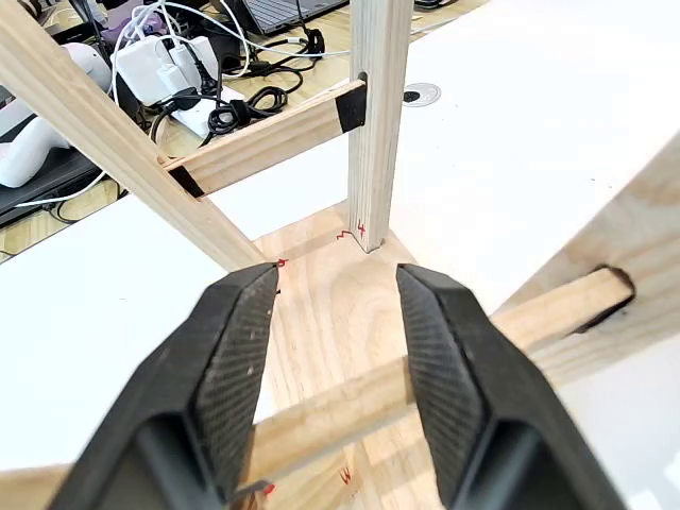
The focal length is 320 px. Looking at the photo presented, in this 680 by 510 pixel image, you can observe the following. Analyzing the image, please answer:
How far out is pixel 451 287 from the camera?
0.076 m

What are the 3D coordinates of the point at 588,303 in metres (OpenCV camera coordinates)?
(0.073, 0.012, 0.094)

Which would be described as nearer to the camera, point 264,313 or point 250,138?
point 264,313

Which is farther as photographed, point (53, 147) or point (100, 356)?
point (53, 147)

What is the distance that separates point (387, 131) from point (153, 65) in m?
0.466

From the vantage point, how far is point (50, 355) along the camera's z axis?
280mm

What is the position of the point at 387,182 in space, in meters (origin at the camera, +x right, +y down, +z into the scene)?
(0.035, -0.057, 0.224)

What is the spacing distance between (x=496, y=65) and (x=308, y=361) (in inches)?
18.24

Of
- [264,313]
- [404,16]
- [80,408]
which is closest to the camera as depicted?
[264,313]

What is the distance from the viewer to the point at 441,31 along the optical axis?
0.527 meters

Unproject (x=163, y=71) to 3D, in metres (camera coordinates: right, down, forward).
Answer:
(-0.262, -0.287, 0.485)

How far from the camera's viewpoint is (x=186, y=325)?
64 mm

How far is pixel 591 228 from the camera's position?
9.7 centimetres

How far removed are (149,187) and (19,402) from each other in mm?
247

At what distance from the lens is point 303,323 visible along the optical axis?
9.48 inches

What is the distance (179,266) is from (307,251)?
0.134 m

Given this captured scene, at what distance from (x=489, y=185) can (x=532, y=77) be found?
0.688 ft

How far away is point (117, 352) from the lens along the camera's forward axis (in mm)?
270

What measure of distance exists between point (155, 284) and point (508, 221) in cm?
32.8

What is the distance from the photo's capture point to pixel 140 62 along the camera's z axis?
472mm

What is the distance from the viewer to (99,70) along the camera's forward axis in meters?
0.515

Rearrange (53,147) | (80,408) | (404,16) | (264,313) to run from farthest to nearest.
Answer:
(53,147) → (80,408) → (404,16) → (264,313)

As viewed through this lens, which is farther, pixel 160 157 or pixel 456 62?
pixel 456 62
